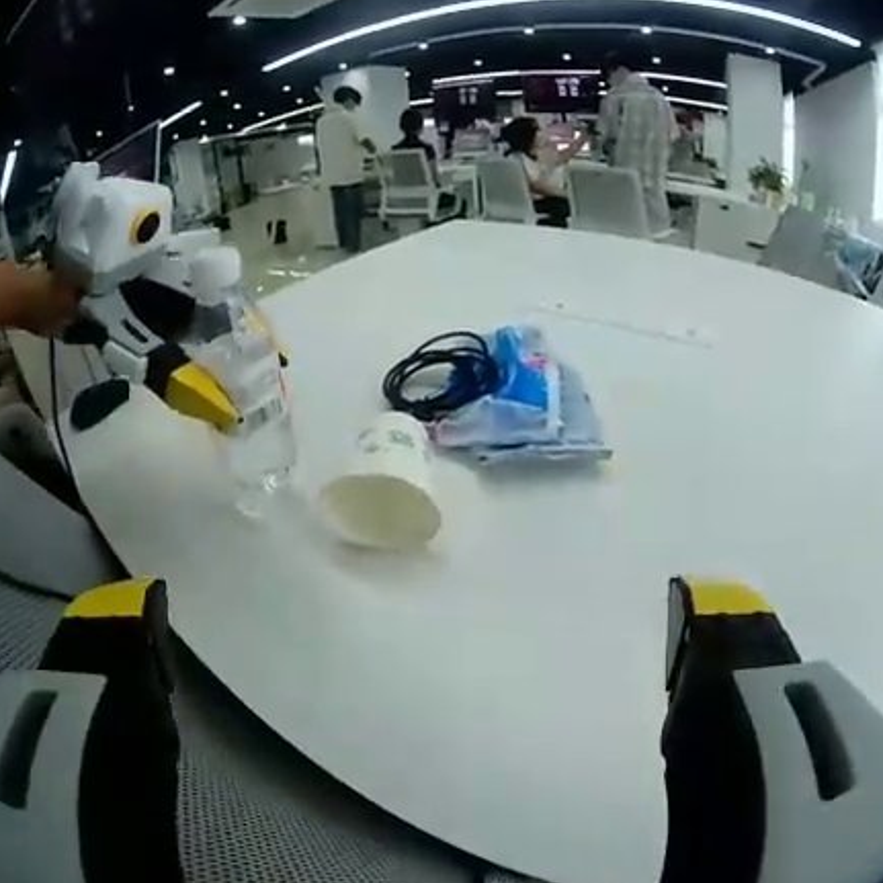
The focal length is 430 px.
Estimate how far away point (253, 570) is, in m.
0.27
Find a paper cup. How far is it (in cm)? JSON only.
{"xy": [377, 500], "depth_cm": 25.9}
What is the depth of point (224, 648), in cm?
21.4
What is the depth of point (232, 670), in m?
0.20
